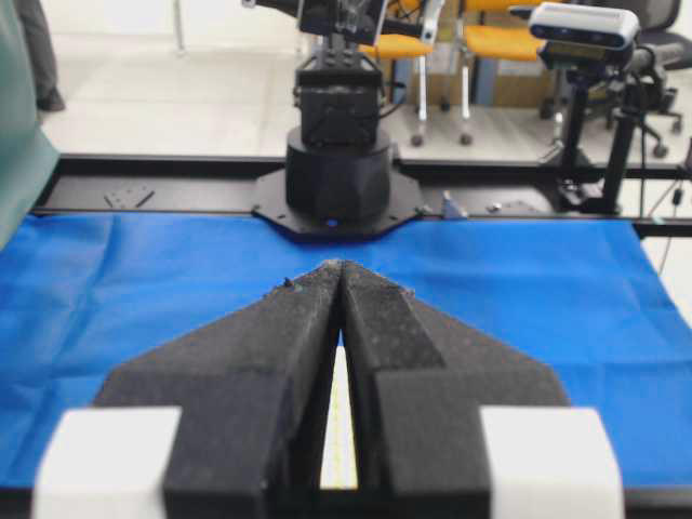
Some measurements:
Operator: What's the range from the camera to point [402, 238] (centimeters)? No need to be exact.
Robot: 75
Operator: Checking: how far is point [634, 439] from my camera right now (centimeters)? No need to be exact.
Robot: 9
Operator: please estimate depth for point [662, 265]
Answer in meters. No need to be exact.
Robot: 0.70
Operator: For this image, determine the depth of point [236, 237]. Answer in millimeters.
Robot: 754
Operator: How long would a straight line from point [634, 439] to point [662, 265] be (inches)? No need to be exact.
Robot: 27
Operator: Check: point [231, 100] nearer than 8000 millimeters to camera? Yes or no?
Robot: Yes
